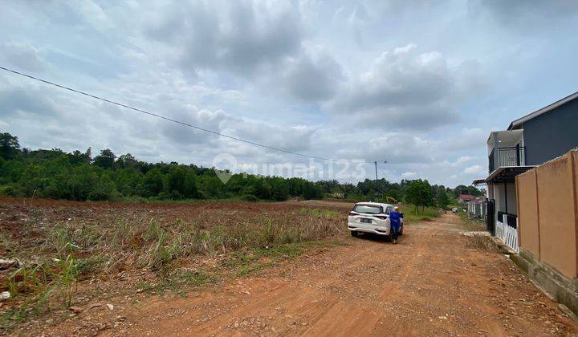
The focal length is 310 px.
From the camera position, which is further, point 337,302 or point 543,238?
point 543,238

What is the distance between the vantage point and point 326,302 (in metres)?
4.93

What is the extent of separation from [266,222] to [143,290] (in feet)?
19.5

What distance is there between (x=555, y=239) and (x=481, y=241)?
7.10 meters

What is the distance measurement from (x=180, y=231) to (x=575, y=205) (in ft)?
34.0

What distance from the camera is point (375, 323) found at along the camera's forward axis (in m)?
4.14

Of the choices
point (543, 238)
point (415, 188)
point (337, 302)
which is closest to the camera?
point (337, 302)

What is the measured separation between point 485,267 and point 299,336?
7011mm

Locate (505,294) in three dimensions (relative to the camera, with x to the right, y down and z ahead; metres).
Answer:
(4.15, 2.41, 5.86)

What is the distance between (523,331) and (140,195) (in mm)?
52804

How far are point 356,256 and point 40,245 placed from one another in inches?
343

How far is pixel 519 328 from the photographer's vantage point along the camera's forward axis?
13.7ft

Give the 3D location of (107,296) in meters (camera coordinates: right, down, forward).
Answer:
(-2.83, 1.99, 4.76)

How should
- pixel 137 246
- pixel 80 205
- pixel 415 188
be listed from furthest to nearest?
1. pixel 415 188
2. pixel 80 205
3. pixel 137 246

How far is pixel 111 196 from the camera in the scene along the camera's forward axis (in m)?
38.8

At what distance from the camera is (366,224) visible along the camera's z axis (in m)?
12.3

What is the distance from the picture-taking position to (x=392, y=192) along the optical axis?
61.9 m

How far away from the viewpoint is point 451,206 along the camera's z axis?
7275 centimetres

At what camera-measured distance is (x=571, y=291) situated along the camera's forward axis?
185 inches

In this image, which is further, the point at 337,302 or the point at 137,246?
the point at 137,246

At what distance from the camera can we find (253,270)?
6.70m

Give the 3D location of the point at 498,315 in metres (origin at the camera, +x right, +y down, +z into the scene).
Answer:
(3.18, 2.23, 4.64)

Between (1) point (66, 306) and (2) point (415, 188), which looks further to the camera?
(2) point (415, 188)
